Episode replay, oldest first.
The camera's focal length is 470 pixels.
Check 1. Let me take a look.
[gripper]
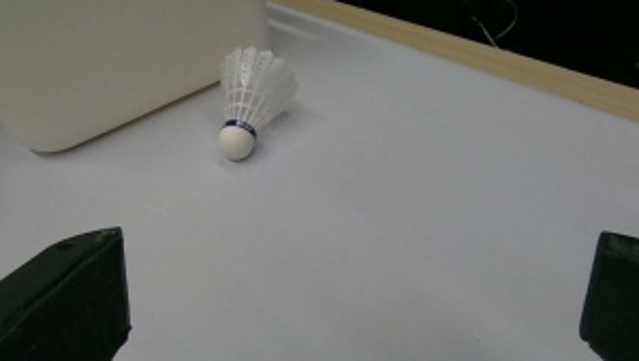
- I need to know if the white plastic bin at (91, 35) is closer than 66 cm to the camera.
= yep
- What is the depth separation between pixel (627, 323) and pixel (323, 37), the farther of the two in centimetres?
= 43.4
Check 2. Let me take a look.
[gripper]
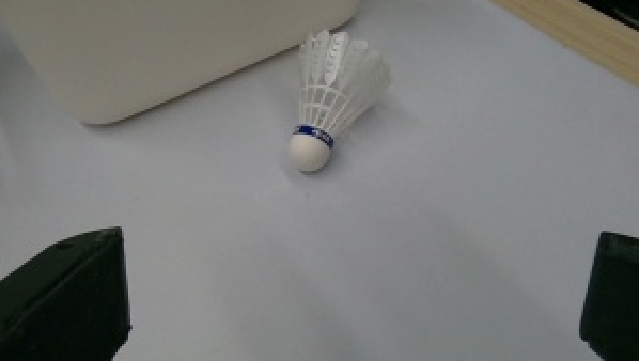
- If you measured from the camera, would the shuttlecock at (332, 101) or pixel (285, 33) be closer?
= shuttlecock at (332, 101)
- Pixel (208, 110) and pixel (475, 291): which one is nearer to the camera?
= pixel (475, 291)
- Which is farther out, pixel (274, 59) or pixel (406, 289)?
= pixel (274, 59)
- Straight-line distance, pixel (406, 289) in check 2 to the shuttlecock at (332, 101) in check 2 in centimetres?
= 11.8
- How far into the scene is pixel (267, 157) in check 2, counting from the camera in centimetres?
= 30.2
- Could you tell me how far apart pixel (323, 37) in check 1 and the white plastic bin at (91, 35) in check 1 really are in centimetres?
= 24.9
